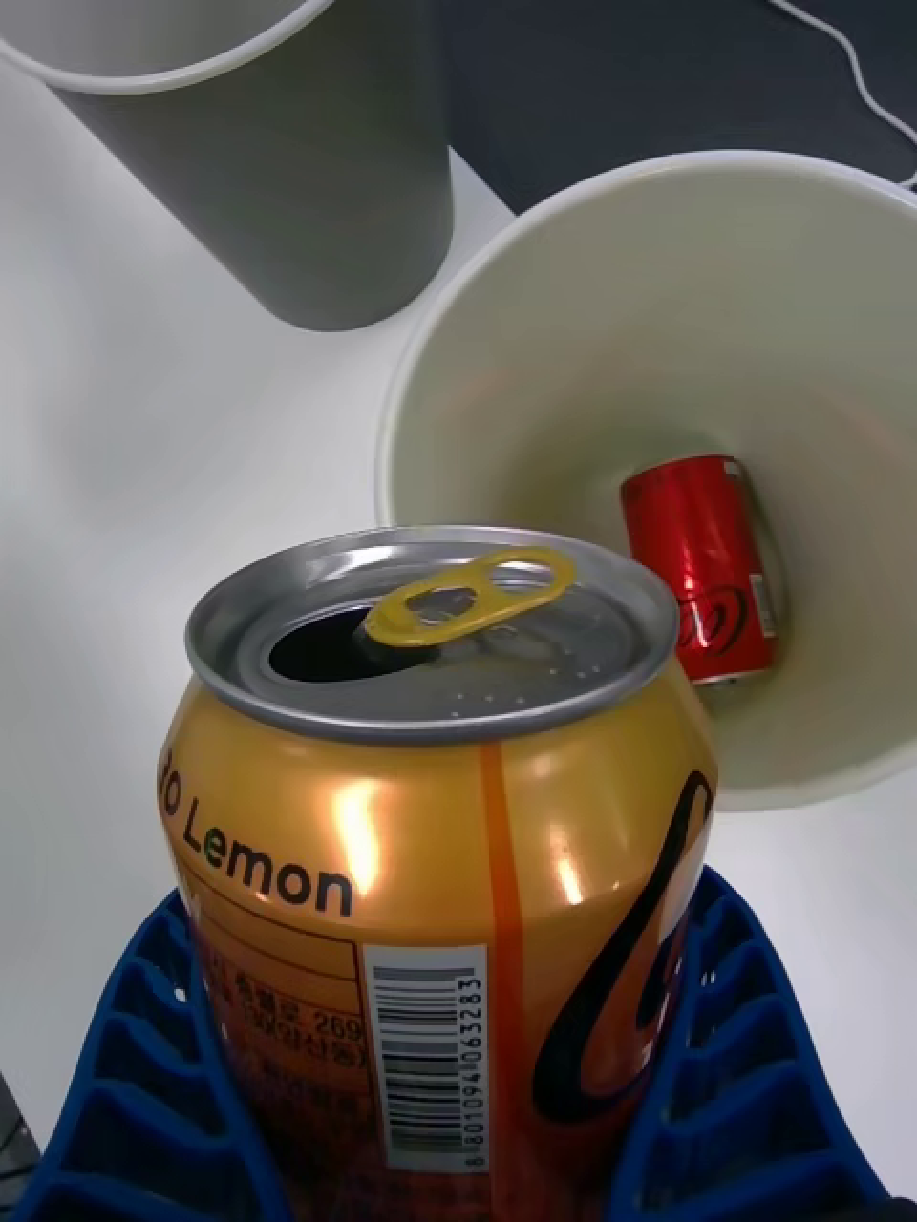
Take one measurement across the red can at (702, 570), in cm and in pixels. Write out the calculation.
Real size ≈ 11.9 cm
Opposite edges: (678, 461), (728, 681)
Size in the image = sqrt((728 - 678)^2 + (681 - 461)^2) = 226 px
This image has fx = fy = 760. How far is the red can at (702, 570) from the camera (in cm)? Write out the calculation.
Distance from the camera = focal length * real size / size in the image = 760 * 11.9 / 226 = 40.0 cm
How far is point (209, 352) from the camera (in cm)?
54.1
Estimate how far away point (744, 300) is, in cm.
29.4
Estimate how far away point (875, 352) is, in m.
0.281
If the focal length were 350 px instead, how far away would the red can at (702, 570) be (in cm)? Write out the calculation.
Distance from the camera = focal length * real size / size in the image = 350 * 11.9 / 226 = 18.4 cm
